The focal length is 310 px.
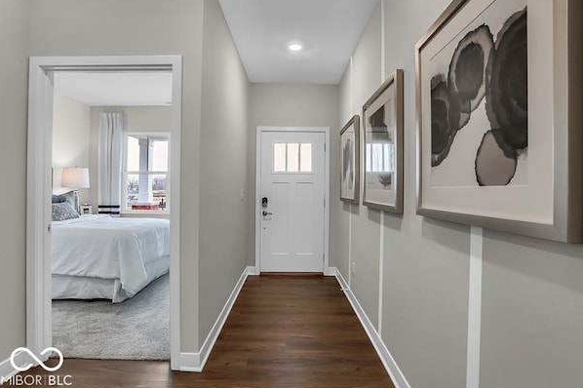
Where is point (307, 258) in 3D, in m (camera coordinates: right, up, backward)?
(0.23, -0.90, -4.34)

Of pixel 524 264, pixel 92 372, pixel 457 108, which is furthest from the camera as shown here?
pixel 92 372

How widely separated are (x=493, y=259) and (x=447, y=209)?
0.29m

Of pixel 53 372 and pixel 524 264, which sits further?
pixel 53 372

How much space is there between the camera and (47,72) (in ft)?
6.91

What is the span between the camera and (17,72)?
197 cm

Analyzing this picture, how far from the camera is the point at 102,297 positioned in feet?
10.3

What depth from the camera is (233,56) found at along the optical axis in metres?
3.10

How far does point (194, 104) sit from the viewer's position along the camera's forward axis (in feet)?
6.57

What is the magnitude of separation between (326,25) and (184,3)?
4.21ft

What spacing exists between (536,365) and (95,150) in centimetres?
659

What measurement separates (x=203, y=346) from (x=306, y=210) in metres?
2.50

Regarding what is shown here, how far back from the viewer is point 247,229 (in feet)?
14.1

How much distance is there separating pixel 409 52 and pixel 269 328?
7.51 feet

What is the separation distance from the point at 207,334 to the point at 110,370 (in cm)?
61

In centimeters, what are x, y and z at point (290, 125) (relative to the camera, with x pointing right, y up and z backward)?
(-2, 94, -427)

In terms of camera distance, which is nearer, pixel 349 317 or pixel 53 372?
pixel 53 372

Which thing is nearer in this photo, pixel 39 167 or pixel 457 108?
pixel 457 108

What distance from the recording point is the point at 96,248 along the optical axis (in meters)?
3.13

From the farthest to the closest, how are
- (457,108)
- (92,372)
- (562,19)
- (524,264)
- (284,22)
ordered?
(284,22) → (92,372) → (457,108) → (524,264) → (562,19)

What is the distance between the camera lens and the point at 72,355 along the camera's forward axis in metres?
2.16

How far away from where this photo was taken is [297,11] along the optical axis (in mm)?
2564

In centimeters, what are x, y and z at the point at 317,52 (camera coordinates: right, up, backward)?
(28, 150, -330)
